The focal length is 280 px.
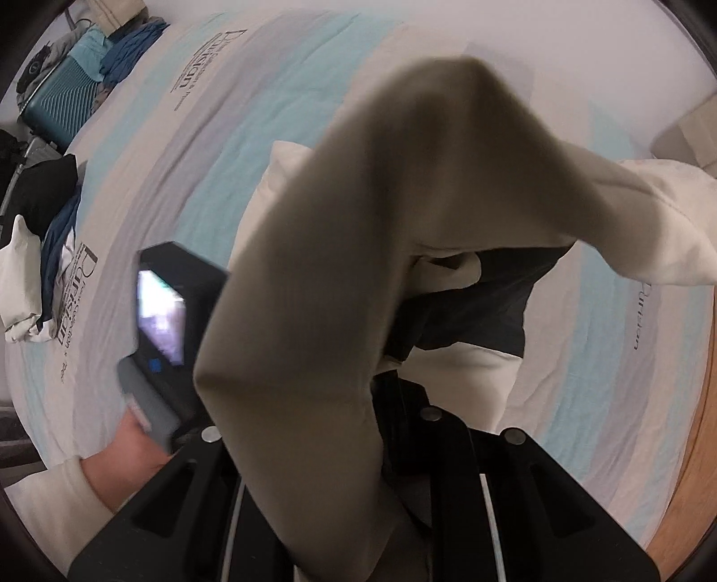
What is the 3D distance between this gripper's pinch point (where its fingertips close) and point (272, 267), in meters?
0.089

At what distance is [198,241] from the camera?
293 mm

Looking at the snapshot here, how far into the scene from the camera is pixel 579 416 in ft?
0.813

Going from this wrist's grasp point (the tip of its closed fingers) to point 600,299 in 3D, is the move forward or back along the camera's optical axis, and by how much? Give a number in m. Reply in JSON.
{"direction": "forward", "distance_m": 0.146}

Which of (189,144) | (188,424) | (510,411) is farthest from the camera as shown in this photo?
(189,144)

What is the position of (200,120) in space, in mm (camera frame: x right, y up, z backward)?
(-261, 270, -323)

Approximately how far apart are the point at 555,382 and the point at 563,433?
0.075 metres

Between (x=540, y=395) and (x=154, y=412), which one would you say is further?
(x=540, y=395)

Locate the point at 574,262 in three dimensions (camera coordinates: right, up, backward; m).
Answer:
(0.259, 0.036, -0.275)

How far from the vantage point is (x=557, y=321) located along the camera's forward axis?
0.867 feet

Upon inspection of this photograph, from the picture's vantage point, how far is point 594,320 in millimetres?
271

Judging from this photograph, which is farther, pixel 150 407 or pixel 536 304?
pixel 536 304

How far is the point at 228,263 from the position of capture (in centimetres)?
29.0

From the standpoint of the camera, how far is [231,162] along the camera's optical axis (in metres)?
0.314

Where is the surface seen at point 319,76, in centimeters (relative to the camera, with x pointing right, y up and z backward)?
(-7.2, 34.0, -34.1)

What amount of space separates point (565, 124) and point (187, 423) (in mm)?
601

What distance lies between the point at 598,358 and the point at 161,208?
0.622 metres

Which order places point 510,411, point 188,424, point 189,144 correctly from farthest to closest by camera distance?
1. point 189,144
2. point 510,411
3. point 188,424

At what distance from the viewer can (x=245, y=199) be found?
0.305 metres

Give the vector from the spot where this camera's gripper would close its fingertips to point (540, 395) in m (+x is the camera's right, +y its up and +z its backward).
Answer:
(0.194, -0.079, -0.123)

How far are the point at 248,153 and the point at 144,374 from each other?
0.322 metres

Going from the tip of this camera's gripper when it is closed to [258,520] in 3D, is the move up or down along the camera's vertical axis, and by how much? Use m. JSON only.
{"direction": "down", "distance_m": 0.019}

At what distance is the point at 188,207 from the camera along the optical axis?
300mm

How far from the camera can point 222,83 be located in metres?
0.333

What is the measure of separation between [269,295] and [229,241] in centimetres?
28.5

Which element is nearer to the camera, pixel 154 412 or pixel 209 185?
pixel 154 412

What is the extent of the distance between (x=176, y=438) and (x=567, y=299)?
1.217ft
